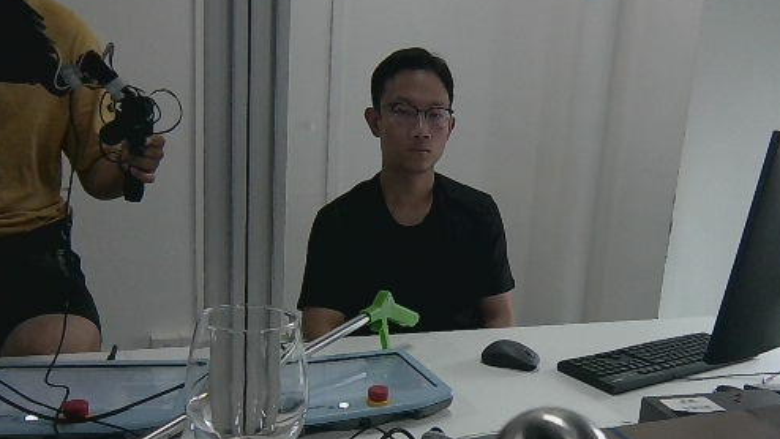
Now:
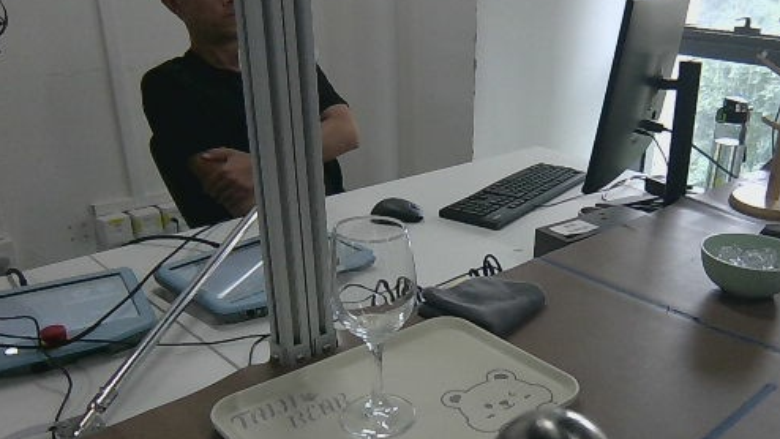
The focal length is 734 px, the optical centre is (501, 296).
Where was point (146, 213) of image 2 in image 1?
hidden
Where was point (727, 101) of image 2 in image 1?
out of view
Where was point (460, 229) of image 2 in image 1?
[571, 386]
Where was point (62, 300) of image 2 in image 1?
[123, 380]
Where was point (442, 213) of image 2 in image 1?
[560, 366]
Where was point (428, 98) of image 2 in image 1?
[619, 257]
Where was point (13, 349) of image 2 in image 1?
[33, 416]
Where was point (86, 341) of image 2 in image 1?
[101, 424]
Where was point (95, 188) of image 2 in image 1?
[290, 300]
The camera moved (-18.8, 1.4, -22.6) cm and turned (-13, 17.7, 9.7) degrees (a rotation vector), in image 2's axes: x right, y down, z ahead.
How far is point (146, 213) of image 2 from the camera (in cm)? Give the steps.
Same point in image 1: hidden, so can't triangulate
Depth by eye ~ 257.7 cm
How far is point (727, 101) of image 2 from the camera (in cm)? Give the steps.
Same point in image 1: out of view, so can't triangulate
Depth by eye ~ 155.6 cm
